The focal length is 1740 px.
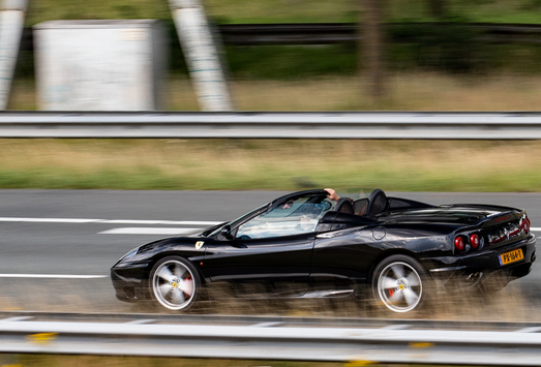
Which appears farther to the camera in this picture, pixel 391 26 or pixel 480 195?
pixel 391 26

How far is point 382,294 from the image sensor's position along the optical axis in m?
13.8

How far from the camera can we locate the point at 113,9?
67.7m

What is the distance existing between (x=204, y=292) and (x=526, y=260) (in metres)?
2.76

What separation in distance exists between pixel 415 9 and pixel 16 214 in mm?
44671

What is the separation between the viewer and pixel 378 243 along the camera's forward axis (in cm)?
1379

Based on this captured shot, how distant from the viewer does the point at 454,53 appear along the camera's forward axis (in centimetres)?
5120

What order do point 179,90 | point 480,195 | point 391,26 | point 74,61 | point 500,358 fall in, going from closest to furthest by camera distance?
point 500,358 → point 480,195 → point 74,61 → point 179,90 → point 391,26

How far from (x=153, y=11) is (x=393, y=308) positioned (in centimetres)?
5301

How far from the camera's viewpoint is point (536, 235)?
1969cm

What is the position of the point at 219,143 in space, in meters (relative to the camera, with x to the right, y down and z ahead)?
(-0.84, -0.67, 29.01)

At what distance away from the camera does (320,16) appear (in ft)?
219

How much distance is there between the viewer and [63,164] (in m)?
28.7

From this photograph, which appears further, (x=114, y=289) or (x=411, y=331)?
(x=114, y=289)

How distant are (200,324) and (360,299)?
386 centimetres

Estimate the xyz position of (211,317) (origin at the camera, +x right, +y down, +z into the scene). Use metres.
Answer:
(-0.35, 0.80, 10.42)

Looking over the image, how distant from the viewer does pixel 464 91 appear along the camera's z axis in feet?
145

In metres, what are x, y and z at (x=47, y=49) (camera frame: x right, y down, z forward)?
(-4.31, -2.59, 33.62)

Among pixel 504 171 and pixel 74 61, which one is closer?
pixel 504 171

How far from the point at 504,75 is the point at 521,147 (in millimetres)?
22071

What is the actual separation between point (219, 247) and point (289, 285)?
0.83 metres

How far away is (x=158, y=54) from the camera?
34.0 m

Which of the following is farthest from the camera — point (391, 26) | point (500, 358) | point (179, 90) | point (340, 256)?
point (391, 26)
